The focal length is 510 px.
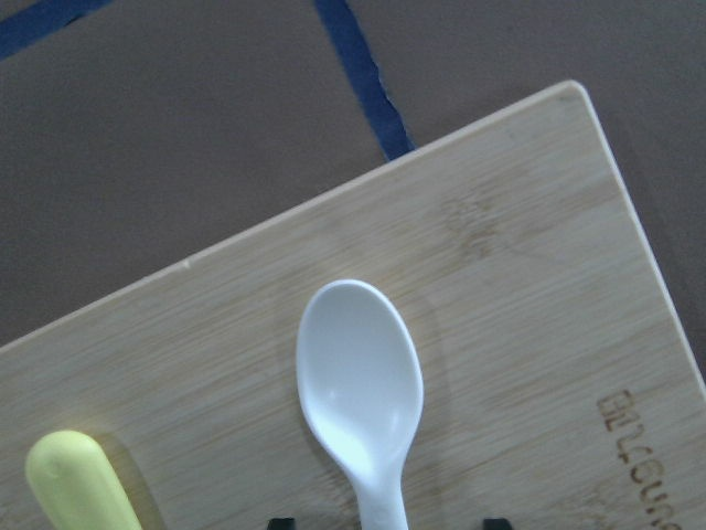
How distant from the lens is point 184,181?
15.5cm

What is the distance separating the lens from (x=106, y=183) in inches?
6.10

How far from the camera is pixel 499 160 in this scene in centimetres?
13.9

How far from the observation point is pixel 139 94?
0.501 ft

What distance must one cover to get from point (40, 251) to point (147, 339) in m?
0.047

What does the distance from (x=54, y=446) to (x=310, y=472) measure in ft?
0.233

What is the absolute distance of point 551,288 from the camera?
0.143 meters

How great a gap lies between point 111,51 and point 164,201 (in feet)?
0.152

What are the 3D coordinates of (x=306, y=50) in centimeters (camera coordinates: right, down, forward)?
(-1.4, -6.4, 15.1)

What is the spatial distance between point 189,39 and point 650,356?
16.1 cm

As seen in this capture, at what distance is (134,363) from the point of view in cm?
14.6

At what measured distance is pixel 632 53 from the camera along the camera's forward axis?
0.493 ft

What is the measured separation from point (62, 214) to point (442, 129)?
11.8 cm

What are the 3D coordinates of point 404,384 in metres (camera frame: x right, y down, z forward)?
(0.014, 0.032, 0.141)

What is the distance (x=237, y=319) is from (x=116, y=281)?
1.72 inches

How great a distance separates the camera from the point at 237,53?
0.497 ft

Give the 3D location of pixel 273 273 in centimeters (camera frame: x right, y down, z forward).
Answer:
(-2.2, 0.1, 14.3)

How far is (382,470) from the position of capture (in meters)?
0.141
